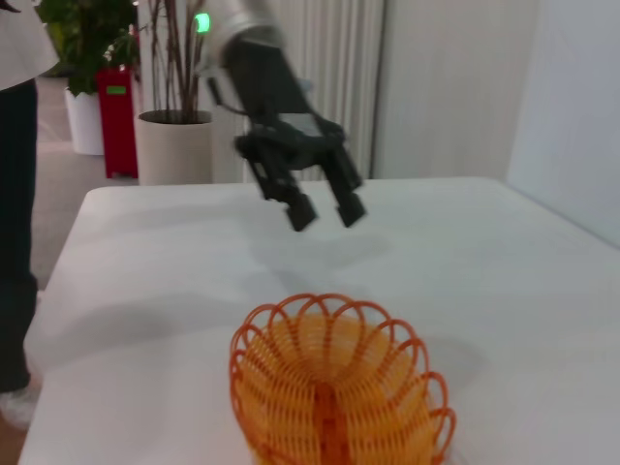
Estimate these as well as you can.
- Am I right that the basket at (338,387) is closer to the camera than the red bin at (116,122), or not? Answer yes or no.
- Yes.
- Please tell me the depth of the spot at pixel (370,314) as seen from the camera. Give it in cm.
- The camera is 49.8 cm from the spot at pixel (370,314).
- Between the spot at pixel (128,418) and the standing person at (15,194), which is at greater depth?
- The farther one is the standing person at (15,194).
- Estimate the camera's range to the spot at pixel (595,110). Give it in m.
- The spot at pixel (595,110) sits about 0.696 m away.
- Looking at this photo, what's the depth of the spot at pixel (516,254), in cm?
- It's roughly 63.1 cm from the lens.
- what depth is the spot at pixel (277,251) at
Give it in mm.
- Looks like 617 mm.
